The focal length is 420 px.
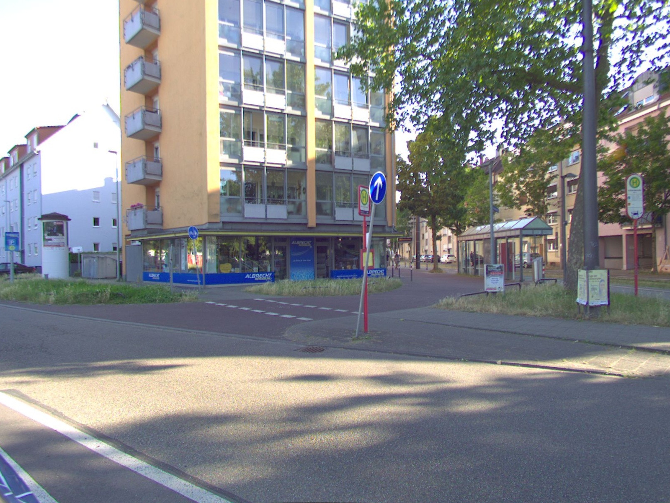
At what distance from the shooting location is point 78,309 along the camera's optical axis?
44.8ft

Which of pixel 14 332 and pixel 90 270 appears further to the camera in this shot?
pixel 90 270

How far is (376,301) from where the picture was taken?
590 inches

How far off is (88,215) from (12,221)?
15000 millimetres

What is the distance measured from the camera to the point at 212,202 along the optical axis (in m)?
19.6

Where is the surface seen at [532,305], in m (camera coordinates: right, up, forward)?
(5.68, -1.50, 12.21)

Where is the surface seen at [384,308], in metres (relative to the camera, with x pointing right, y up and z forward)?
(1.53, -1.72, 13.09)

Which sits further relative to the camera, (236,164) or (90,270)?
(90,270)

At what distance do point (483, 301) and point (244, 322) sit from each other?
7.24 metres

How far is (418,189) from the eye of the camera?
103 feet

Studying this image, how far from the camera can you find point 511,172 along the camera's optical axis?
42.7 m

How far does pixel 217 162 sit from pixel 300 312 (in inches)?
409

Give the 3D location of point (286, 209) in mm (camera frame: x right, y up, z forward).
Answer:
(-2509, 2093, 21293)

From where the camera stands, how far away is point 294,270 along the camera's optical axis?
23.0 metres

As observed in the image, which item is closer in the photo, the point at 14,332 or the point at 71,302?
the point at 14,332

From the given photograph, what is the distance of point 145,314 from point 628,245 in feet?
123

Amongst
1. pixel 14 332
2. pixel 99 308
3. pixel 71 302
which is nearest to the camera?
pixel 14 332

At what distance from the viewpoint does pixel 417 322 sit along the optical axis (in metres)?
10.4

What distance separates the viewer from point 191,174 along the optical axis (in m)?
21.5

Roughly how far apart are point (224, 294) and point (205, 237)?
12.7 ft

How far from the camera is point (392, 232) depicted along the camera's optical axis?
80.1ft

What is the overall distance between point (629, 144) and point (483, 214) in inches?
1113

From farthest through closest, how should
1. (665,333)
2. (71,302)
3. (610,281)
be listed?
(71,302) > (610,281) > (665,333)
